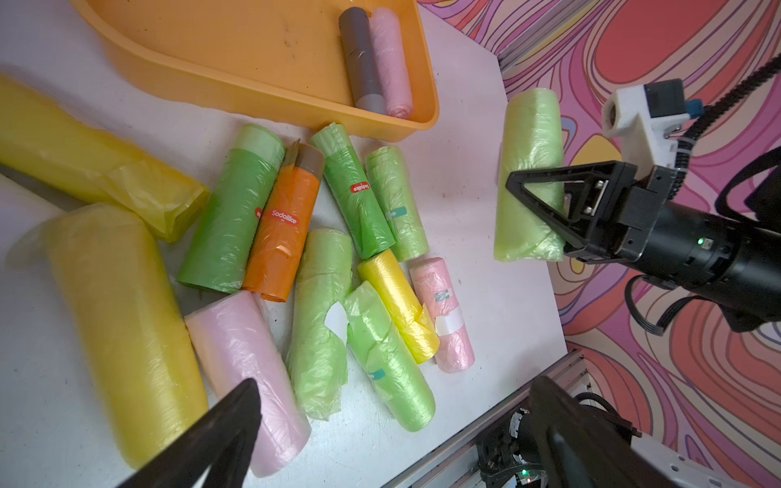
Does the end effector need a leftward or rightward shift to align with the green roll at pixel [375, 343]? -> left
The long yellow roll at pixel [380, 271] vs. the pink roll at pixel [229, 327] — which is nearer the gripper? -> the pink roll
How far must the jaws travel forward to reach the level of the green roll at pixel [375, 343]? -> 140mm
